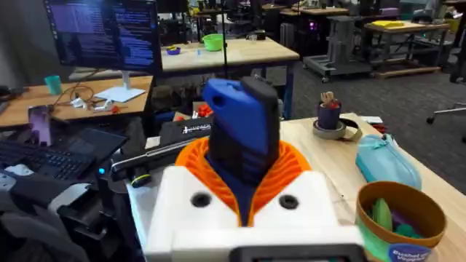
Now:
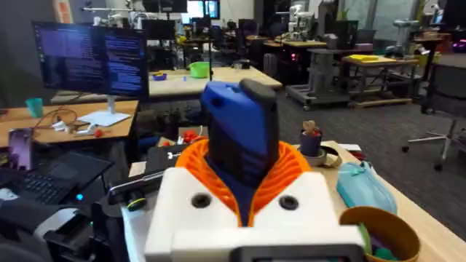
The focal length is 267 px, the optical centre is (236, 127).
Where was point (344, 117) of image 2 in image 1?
[364, 88]
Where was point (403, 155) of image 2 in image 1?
[427, 127]
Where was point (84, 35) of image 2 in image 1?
[94, 9]
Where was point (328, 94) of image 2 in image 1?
[348, 65]
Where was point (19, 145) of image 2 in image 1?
[38, 122]
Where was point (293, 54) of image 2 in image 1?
[311, 23]
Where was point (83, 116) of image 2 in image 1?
[99, 93]
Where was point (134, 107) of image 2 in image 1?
[149, 82]
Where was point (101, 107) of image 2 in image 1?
[117, 83]
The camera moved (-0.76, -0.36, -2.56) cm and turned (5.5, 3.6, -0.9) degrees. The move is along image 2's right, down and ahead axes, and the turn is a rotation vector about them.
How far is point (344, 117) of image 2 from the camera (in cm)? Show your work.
Same point in image 1: (364, 88)
Lens distortion: small
With the camera's turn undone = (364, 88) rotated by (-5.5, -3.6, 0.9) degrees = (343, 116)
Disparity in x = 343 - 344 = -1 px, too small to triangulate
Depth ≈ 335.6 cm
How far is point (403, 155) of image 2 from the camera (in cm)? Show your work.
Same point in image 1: (427, 127)
Lens distortion: small
With the camera's turn undone = (427, 127) rotated by (-5.5, -3.6, 0.9) degrees = (403, 155)
Disparity in x = 403 - 403 = 0 px, too small to triangulate
Depth ≈ 245.2 cm
